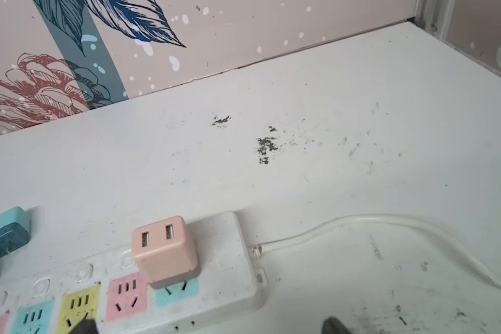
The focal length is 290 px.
After rotating the image a quarter turn to the right, would the plug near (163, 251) sit below or above the blue cube socket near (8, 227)? Below
Suppose the image is mirrored across its horizontal midline. Is the blue cube socket then left or right of centre? Left
If the arm drove the camera straight at either of the blue cube socket or the plug at the same speed, which would leave less time to stop before impact? The plug
With 12 o'clock as straight ahead, which is closer to the direction of the plug for a viewer in front of the camera looking back at it: 9 o'clock or 3 o'clock? 3 o'clock
